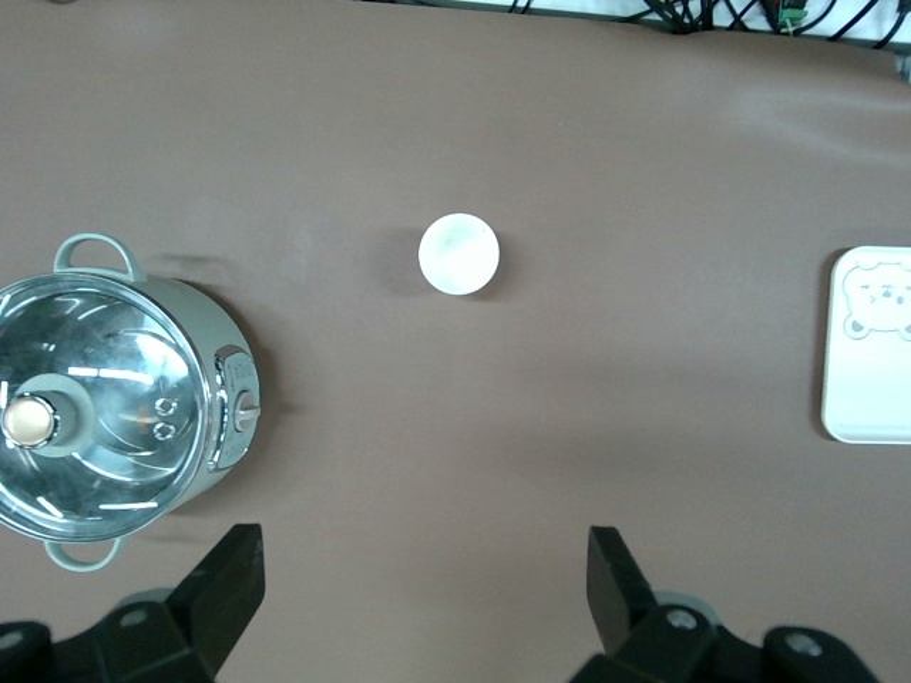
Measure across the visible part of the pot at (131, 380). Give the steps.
Real size ≈ 23.8 cm
Opposite edges: (13, 285), (180, 503)
Size in pixels = √((180 − 13)² + (503 − 285)²) = 275 px
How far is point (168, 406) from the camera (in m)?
0.532
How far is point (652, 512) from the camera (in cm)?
63.2
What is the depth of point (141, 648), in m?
0.098
